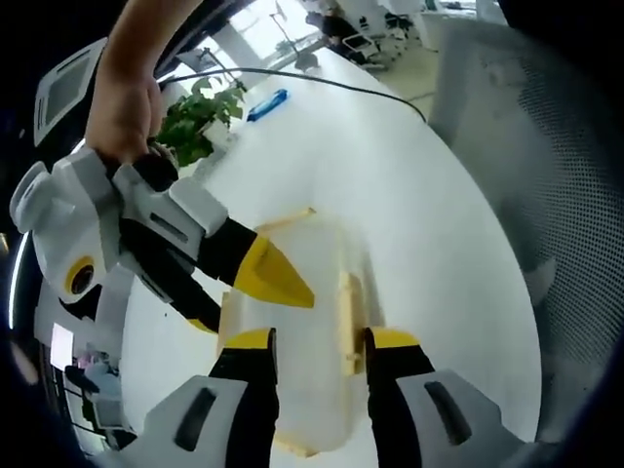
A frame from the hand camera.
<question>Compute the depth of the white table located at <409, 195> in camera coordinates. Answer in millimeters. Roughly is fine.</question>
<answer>211</answer>
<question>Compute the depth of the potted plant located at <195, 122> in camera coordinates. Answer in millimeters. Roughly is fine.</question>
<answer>500</answer>
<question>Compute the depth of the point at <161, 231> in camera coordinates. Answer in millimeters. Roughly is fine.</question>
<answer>81</answer>
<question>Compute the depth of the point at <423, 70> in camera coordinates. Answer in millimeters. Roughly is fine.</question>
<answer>1775</answer>
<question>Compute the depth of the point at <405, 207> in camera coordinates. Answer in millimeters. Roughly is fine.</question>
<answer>207</answer>
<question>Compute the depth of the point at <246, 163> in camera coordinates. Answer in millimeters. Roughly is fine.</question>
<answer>472</answer>
